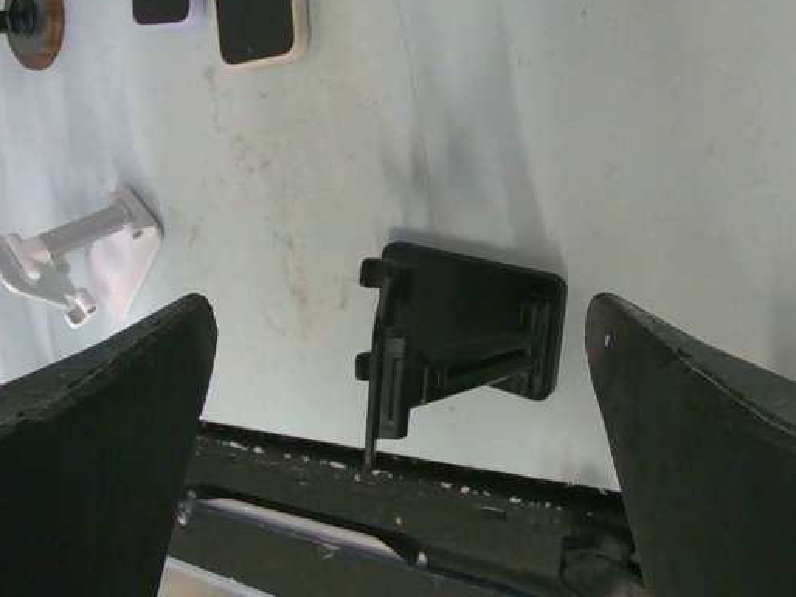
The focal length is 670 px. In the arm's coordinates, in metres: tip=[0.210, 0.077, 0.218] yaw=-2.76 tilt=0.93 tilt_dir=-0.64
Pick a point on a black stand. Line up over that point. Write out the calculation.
Black stand: at (469, 310)
Spot straight below the gripper: (655, 213)
Gap right in the picture ≈ -0.092 m
Gap up in the picture ≈ -0.057 m
Picture right, in the arm's axes = (cos(yaw), sin(yaw)) = (cos(-2.76), sin(-2.76)) = (-0.928, -0.372)
Picture up, in the arm's axes = (-sin(yaw), cos(yaw)) = (0.372, -0.928)
Move = gap right × picture right + gap up × picture up = -0.092 × (-0.928, -0.372) + (-0.057) × (0.372, -0.928) = (0.064, 0.087) m
Target = tip + move = (0.210, 0.077) + (0.064, 0.087) = (0.274, 0.164) m
Length of the move = √(0.064² + 0.087²) = 0.108 m
Lined up to begin with (within 0.02 m)? 0.108 ≥ 0.02, so no
